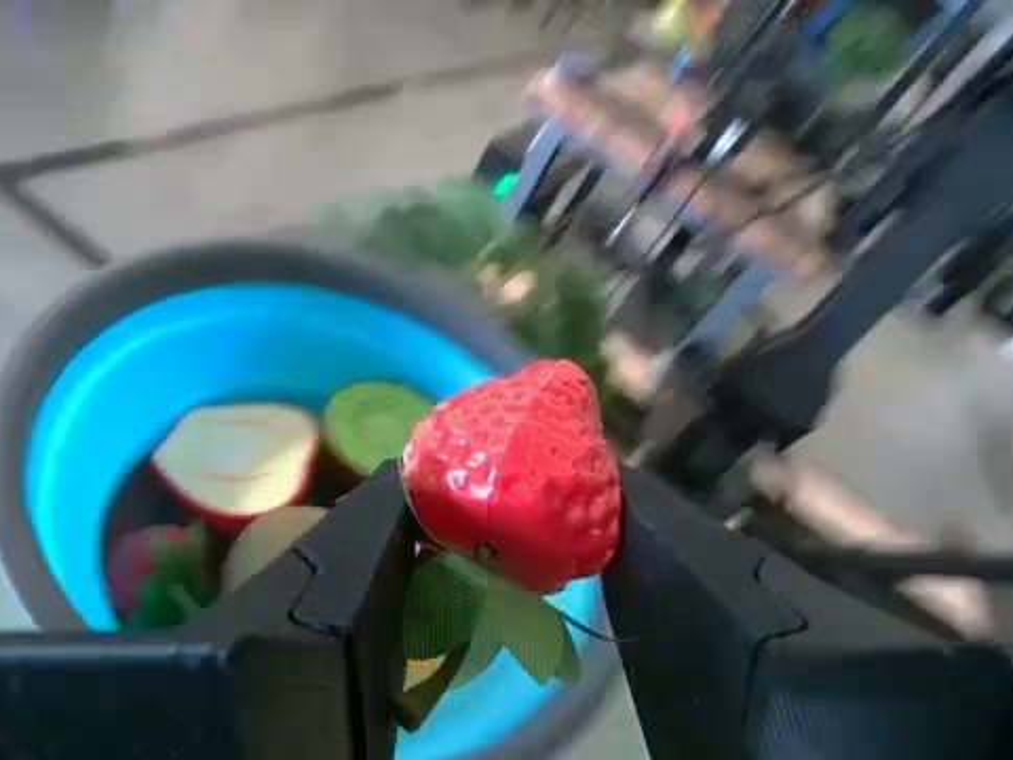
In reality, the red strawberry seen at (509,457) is 2.8 cm wide.
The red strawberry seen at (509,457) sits 8.8 cm from the camera.
